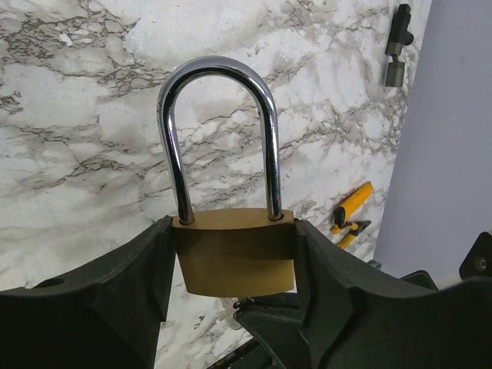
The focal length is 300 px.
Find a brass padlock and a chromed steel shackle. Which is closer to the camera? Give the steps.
Brass padlock: pixel (234, 251), depth ≈ 14.0 cm
Chromed steel shackle: pixel (207, 65), depth ≈ 11.2 cm
Compare the depths: 11.2 < 14.0
Closer: chromed steel shackle
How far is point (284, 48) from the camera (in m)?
0.352
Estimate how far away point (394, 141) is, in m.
0.647
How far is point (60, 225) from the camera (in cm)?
24.0
